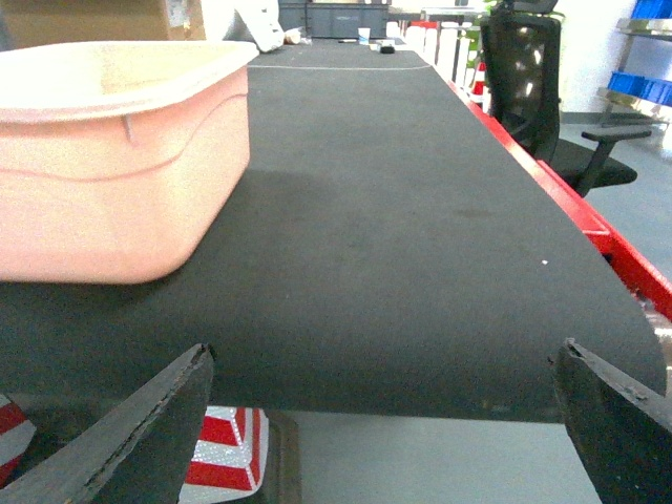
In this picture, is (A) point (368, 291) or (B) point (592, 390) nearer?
(B) point (592, 390)

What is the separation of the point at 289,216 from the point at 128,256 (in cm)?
17.6

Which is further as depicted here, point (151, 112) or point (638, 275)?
point (638, 275)

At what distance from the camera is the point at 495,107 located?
1777 mm

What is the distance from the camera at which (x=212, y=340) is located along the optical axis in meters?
0.300

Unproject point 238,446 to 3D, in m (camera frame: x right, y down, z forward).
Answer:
(-0.203, 0.365, 0.828)

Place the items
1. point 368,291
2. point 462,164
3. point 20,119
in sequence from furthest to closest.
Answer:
point 462,164
point 368,291
point 20,119

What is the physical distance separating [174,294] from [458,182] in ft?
1.206

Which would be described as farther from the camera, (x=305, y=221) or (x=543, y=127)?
(x=543, y=127)

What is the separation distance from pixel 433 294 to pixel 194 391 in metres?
0.258

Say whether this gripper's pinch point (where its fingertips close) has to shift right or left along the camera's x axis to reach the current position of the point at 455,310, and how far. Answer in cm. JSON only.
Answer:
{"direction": "right", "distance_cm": 7.6}

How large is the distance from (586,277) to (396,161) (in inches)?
12.86

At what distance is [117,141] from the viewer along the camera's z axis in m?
0.247

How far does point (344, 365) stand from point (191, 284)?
0.142 metres

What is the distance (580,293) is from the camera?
33.1cm

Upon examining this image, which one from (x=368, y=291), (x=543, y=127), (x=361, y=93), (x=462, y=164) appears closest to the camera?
(x=368, y=291)

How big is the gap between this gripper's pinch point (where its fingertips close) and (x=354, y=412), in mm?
215

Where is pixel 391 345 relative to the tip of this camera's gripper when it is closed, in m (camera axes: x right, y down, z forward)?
(0.026, 0.037, 0.196)

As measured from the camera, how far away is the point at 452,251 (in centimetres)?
38.3

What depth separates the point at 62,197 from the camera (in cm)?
26.6

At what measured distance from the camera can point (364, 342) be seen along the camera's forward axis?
300mm

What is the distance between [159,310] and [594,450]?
29.7 cm

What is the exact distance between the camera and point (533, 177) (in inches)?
21.76

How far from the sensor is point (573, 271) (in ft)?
1.167

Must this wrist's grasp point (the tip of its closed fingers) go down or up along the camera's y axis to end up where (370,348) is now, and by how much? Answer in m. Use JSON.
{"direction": "down", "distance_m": 0.038}

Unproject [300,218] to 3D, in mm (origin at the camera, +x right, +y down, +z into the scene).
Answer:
(-43, -44, 437)

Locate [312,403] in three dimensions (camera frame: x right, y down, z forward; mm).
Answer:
(-21, 100, 297)
